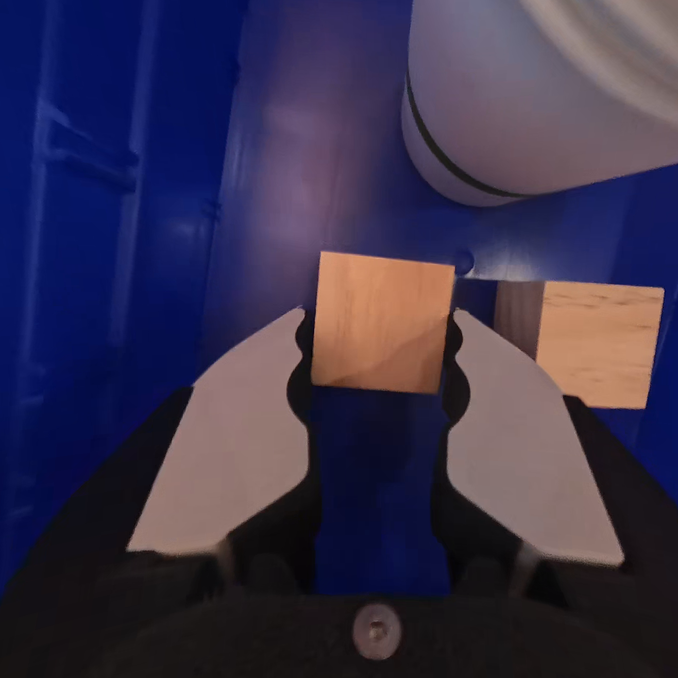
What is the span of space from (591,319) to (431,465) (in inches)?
3.31

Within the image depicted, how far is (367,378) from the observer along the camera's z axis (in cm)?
11.9

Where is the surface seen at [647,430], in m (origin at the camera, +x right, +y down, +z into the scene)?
(0.130, 0.039, 0.159)

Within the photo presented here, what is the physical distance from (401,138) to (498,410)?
0.110 meters

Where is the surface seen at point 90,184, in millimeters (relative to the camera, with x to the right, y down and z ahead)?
(-50, -32, 93)

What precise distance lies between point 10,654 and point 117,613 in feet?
0.037

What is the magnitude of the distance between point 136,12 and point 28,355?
7.6cm

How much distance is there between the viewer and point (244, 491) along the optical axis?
71mm

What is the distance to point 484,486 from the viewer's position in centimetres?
6.8

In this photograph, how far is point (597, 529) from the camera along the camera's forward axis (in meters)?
0.060

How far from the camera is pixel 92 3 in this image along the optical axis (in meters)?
0.085

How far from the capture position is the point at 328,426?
0.164 metres

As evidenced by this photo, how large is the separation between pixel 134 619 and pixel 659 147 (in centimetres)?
9.7

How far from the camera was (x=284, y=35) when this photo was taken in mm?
146

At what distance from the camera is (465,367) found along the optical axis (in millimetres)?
97

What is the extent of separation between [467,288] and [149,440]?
0.121 m

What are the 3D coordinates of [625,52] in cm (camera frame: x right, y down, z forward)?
(3.0, -2.9, 4.0)

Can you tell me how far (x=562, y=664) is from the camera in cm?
4.3
